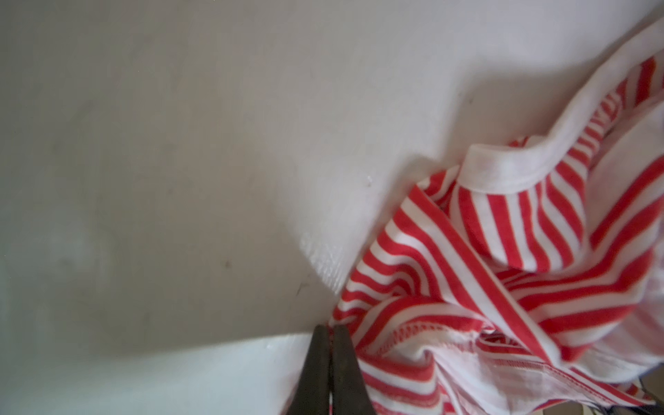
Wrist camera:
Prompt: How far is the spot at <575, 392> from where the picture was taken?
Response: 4.1 inches.

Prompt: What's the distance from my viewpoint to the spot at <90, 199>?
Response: 1.9 inches.

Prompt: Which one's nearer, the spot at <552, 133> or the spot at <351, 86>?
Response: The spot at <351, 86>.

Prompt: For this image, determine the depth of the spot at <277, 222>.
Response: 2.8 inches.

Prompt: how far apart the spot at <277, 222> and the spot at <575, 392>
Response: 5.9 inches.

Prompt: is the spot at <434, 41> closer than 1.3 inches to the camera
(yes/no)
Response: No.

